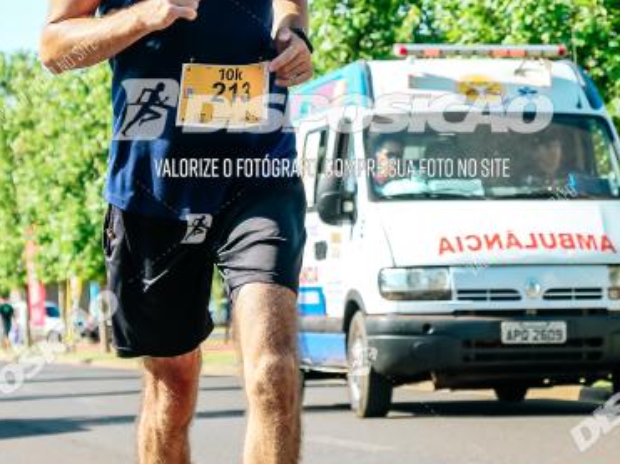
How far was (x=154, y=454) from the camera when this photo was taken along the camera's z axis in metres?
4.99

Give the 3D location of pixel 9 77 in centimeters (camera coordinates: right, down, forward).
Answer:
(-1220, -627, 7708)

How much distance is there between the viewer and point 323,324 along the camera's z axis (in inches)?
640

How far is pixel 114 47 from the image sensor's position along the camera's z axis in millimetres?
4750

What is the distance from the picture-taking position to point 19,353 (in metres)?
65.4

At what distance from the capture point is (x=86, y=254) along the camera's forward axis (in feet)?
171

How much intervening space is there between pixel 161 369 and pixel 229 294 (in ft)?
1.09

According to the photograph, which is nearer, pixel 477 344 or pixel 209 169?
pixel 209 169

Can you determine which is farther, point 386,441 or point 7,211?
point 7,211

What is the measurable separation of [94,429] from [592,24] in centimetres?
886

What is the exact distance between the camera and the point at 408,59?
1555cm

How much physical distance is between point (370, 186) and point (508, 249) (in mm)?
1335

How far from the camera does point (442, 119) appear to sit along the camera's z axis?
15.2 meters

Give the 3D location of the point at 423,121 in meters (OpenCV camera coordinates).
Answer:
(0.91, -0.89, 15.19)

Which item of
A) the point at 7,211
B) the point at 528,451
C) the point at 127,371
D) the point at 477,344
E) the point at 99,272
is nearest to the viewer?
the point at 528,451

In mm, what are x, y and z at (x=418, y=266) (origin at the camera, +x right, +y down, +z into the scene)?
(824, 259, 14404)

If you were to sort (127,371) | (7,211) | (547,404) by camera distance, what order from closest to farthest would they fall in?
(547,404) → (127,371) → (7,211)

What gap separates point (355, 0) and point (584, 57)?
8.93 meters

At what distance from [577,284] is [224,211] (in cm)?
982

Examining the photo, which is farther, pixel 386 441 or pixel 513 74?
pixel 513 74

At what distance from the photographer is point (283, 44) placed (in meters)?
4.90

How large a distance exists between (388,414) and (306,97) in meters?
3.47

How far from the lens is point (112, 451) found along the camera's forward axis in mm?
13277
